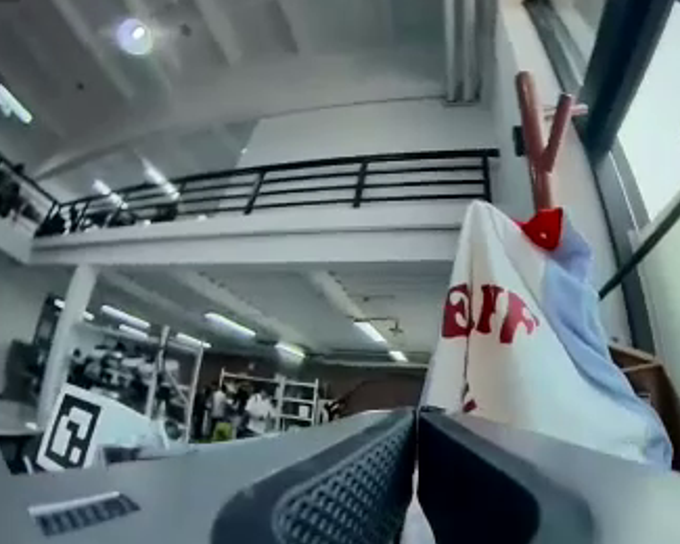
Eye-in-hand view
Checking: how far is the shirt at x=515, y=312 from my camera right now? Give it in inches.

9 in.

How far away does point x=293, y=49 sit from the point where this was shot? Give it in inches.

Roughly 176 in.

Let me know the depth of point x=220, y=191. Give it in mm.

Roughly 3936 mm from the viewpoint.

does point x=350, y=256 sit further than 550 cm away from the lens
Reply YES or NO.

NO

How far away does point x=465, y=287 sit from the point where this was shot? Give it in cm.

Somewhere near 27 cm.

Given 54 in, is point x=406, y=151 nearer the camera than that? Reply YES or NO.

NO

